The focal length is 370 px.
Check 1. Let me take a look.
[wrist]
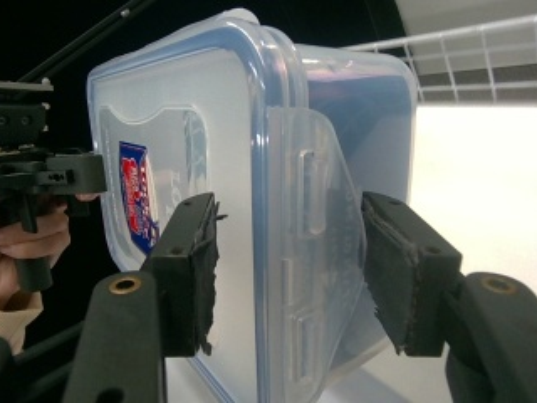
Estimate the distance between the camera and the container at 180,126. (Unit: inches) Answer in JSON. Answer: {"value_in": 5.5}
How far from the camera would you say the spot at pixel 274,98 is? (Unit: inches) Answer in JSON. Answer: {"value_in": 3.2}
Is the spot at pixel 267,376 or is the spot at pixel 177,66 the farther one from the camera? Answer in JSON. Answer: {"value": "spot at pixel 177,66"}
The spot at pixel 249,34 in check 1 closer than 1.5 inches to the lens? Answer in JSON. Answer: {"value": false}
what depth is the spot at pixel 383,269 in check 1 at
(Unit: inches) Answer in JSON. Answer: {"value_in": 3.4}
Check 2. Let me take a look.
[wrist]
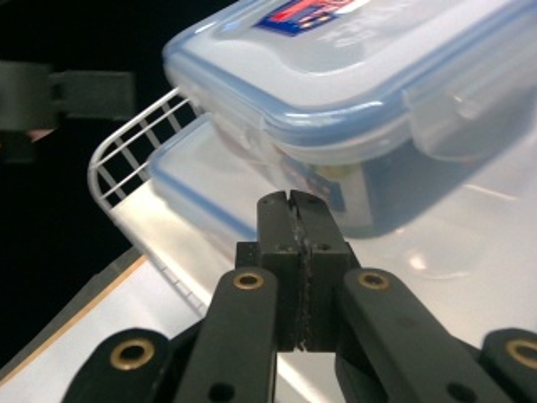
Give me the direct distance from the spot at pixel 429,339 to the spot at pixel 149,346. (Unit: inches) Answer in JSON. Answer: {"value_in": 1.7}
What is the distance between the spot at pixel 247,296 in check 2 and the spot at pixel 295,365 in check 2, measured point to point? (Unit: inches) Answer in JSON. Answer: {"value_in": 4.4}
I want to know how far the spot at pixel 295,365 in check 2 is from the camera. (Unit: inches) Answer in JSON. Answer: {"value_in": 6.4}
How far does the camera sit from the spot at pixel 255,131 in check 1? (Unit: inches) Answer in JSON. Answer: {"value_in": 3.2}
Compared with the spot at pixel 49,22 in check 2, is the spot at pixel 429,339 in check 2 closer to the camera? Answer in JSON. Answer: {"value": true}
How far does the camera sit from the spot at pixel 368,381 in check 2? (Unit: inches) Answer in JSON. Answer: {"value_in": 2.6}
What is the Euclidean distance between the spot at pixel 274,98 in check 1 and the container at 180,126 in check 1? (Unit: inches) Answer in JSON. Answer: {"value_in": 2.7}
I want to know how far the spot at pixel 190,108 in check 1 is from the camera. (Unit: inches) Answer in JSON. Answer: {"value_in": 4.9}
